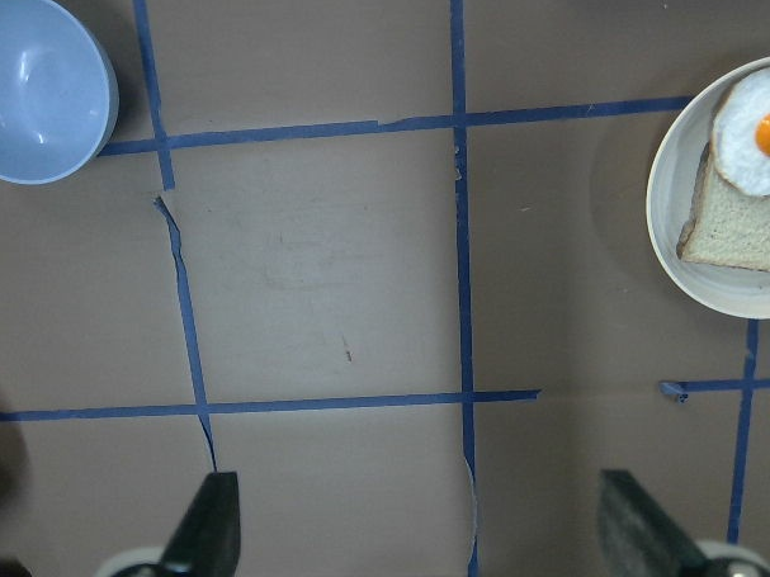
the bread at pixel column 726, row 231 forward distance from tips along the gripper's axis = 0.302 metres
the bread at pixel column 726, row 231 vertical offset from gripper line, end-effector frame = Up: 0.058 metres
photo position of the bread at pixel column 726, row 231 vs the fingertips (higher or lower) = Higher
